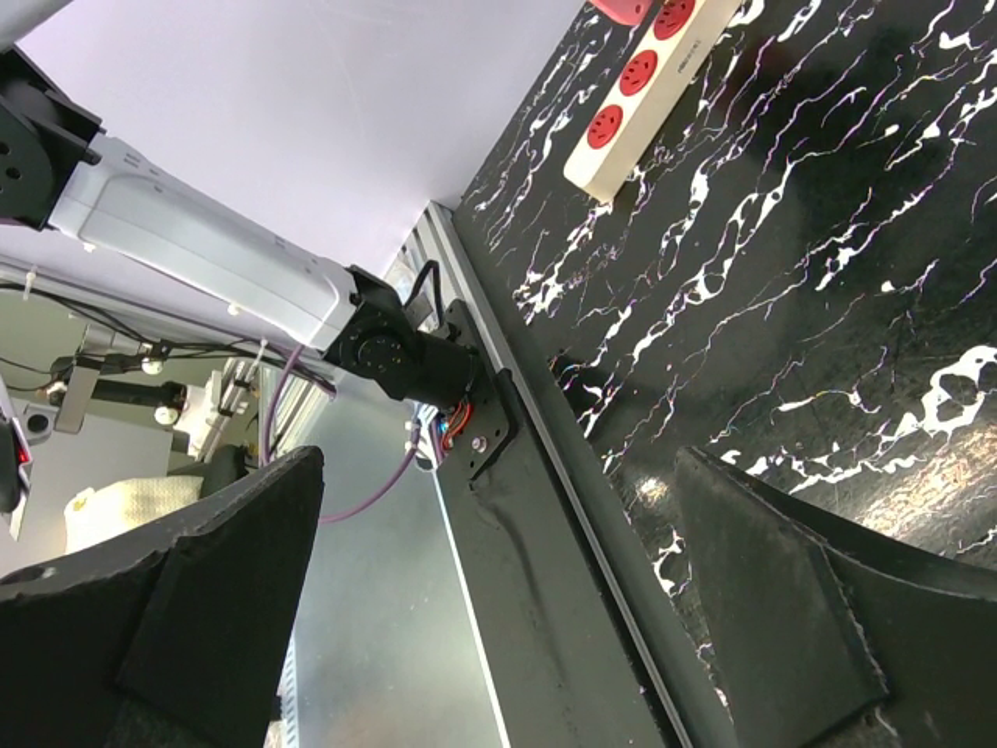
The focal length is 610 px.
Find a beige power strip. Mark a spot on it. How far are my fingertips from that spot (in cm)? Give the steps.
Where the fingertips would meet: pixel (497, 460), depth ≈ 14.9 cm
Beige power strip: pixel (676, 45), depth ≈ 43.8 cm
Ahead = object depth − fingertip depth = 43.8 − 14.9 = 28.9 cm
Right of the fingertips ≈ 12.7 cm
Down from the fingertips ≈ -26.2 cm
Distance = √(ahead² + right² + down²) = √(28.9² + 12.7² + (-26.2)²) = 41.0 cm
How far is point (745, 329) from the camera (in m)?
0.359
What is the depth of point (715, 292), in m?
0.383
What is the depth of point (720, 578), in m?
0.118
